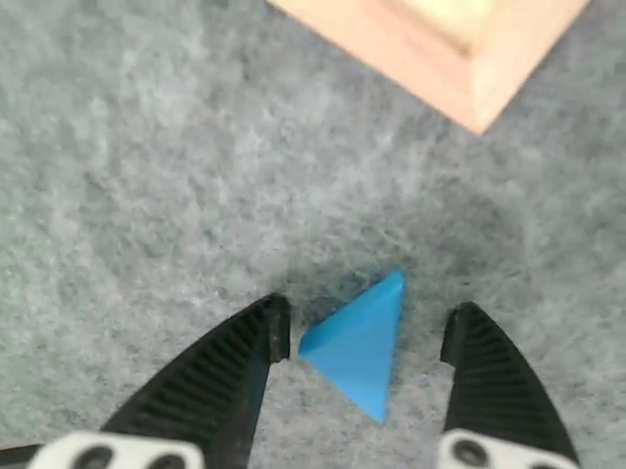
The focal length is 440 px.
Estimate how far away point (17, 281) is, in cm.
12.6
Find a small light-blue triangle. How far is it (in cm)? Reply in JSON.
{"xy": [360, 348], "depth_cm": 12.5}
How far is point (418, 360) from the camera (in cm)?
13.2
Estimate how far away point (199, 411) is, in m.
0.084
